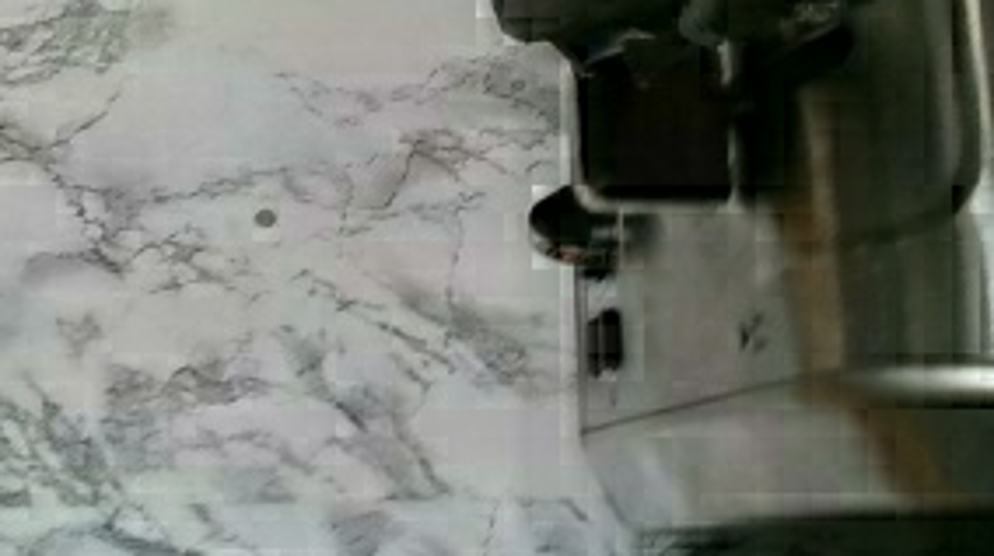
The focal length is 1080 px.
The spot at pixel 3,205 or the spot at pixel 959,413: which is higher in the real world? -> the spot at pixel 959,413
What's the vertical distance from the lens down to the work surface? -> about 32.4 centimetres
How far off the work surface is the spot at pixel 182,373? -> about 0.0 centimetres
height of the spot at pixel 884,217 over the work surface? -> about 16.4 centimetres
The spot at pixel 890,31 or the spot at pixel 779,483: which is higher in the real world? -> the spot at pixel 890,31
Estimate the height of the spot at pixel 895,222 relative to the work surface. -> about 16.6 centimetres
